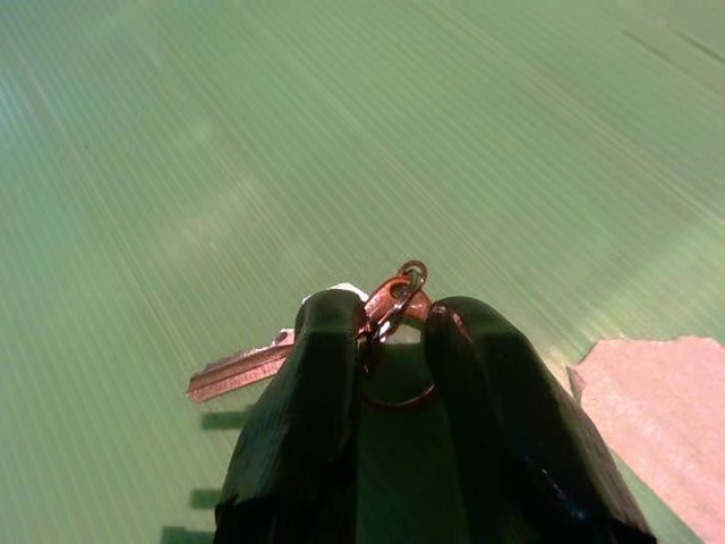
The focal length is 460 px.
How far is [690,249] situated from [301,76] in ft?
0.434

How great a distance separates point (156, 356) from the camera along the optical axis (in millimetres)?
126

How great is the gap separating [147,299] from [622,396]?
128 mm

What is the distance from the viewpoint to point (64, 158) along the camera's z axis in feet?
0.542

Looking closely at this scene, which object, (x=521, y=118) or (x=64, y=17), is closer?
(x=521, y=118)

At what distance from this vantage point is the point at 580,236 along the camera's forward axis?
0.405 ft

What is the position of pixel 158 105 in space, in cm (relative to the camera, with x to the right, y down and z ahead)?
(-7.7, -6.2, 16.8)

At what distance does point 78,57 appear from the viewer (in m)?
0.188

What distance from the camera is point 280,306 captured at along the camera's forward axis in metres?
0.126

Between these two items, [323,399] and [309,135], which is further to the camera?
[309,135]

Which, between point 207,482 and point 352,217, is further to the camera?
point 352,217

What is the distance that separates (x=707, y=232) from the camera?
0.118 m

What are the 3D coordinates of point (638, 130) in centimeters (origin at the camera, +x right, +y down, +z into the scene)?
(7.9, -4.2, 13.2)

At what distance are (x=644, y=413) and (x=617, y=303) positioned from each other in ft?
0.089

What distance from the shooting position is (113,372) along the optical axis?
12.7 centimetres

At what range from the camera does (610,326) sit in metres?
0.113

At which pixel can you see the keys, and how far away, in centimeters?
[386, 299], 12.3 centimeters

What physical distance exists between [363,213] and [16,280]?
0.114 meters
